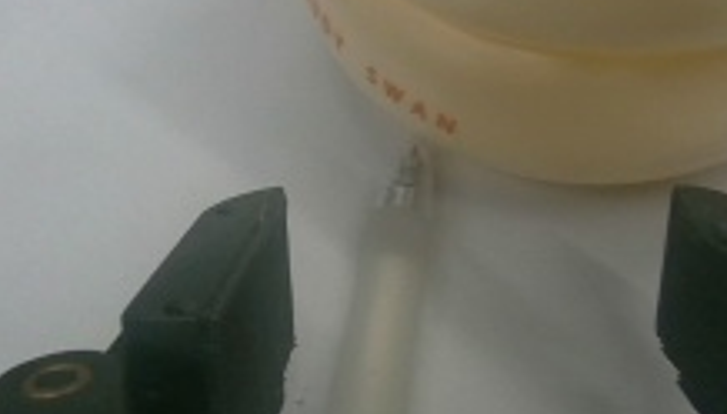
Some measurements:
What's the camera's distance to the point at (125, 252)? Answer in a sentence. In this image, the depth of the point at (125, 252) is roughly 130 mm.
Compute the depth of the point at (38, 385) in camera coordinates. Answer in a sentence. The point at (38, 385) lies at roughly 70 mm from the camera.
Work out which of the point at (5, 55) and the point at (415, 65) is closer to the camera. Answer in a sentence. Of the point at (5, 55) and the point at (415, 65), the shallower in depth is the point at (415, 65).
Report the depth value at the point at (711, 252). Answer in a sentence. By my estimate, the point at (711, 252) is 81 mm from the camera.
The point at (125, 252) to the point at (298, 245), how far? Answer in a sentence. Measured in 3D, the distance from the point at (125, 252) to the point at (298, 245) is 30 mm.
